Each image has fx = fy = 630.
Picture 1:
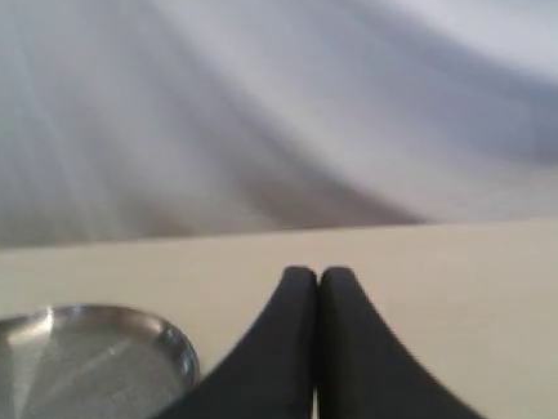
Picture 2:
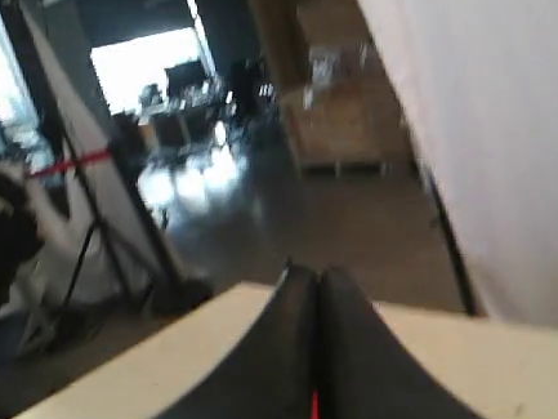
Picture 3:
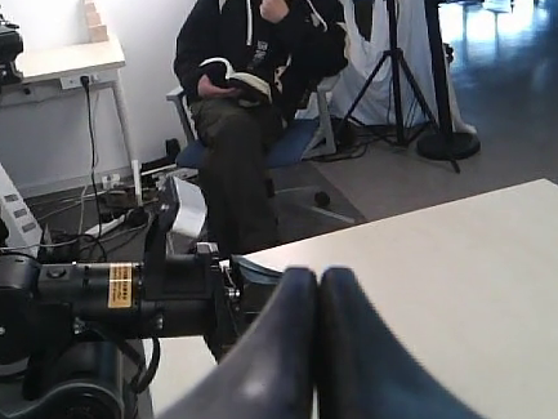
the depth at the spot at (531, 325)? ~76.9 centimetres
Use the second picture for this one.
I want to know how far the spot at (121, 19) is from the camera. ~487.2 centimetres
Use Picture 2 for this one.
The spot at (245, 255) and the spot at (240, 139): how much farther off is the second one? ~183.7 centimetres
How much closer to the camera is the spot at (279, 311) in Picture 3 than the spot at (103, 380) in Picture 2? 84.4 centimetres
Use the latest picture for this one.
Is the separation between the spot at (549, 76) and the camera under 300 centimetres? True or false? False
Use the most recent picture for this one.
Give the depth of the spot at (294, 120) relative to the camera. ~240.3 centimetres
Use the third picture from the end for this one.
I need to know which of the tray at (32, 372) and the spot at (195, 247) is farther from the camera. The spot at (195, 247)
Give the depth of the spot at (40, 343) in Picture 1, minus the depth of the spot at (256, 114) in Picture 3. -158.0 centimetres
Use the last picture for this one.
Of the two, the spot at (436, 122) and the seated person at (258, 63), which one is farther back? The spot at (436, 122)
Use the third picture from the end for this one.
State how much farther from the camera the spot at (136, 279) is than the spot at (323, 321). ~57.7 centimetres
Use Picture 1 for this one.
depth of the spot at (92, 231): ~104.1 centimetres
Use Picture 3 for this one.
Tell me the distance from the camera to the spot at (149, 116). ~327.2 centimetres
